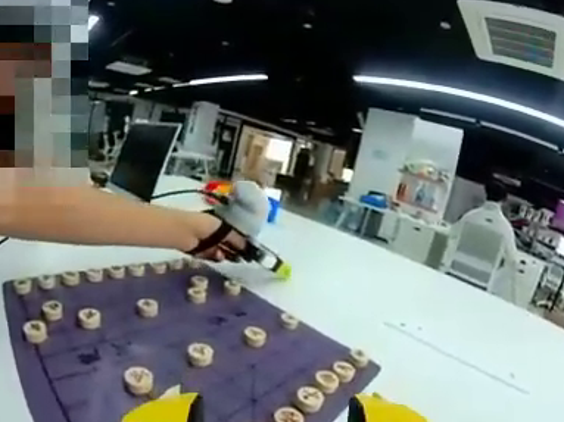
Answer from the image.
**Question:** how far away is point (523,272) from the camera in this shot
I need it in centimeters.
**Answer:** Roughly 223.9 cm.

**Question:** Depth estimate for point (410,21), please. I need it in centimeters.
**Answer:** Close to 228.9 cm.

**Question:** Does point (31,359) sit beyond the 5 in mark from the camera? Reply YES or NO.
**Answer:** YES

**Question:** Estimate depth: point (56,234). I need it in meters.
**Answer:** Somewhere near 0.296 m.

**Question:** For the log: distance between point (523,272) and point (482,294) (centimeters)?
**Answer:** Estimated: 218.2 cm.

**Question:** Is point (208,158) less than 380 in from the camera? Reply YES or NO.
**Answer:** YES

